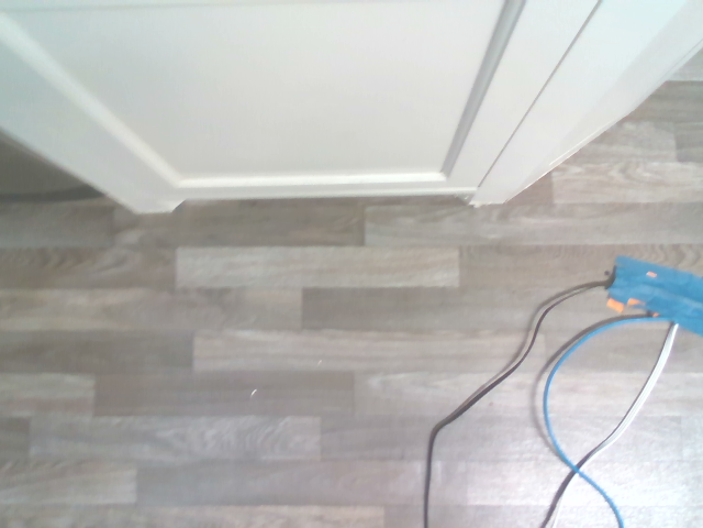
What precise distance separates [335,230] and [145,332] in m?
0.329

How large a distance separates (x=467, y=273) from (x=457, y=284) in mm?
23

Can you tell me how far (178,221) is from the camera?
3.407ft

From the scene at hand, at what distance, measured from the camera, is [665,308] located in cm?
101.6

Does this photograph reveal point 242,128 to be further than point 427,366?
No

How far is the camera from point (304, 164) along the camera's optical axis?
0.875 metres

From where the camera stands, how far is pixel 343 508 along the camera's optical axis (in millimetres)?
990

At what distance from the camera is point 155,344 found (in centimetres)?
101.7

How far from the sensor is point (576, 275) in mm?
1024

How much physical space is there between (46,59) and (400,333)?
620mm

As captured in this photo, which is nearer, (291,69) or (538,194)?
(291,69)

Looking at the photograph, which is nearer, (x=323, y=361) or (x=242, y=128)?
(x=242, y=128)

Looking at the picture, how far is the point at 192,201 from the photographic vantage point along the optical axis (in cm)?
104.0

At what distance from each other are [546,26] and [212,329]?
0.678m

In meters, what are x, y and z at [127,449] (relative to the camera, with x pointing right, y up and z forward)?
(-0.336, -0.283, 1.000)

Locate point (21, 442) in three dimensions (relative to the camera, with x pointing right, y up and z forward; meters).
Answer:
(-0.496, -0.274, 1.004)

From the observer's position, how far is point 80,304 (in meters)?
1.025

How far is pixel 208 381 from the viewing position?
1.010 metres

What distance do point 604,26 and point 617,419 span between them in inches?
26.08

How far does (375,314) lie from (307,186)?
0.743ft

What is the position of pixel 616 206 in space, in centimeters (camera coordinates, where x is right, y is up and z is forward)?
(40.6, 8.1, 103.6)
